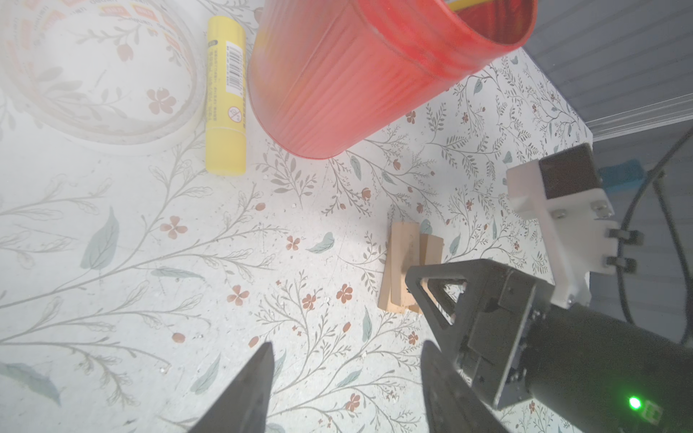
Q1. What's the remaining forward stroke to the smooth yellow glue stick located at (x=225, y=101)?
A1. 11.6 cm

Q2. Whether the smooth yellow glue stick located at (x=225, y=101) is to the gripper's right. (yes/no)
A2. no

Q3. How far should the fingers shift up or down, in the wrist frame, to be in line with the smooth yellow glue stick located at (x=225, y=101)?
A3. 7.9 cm up

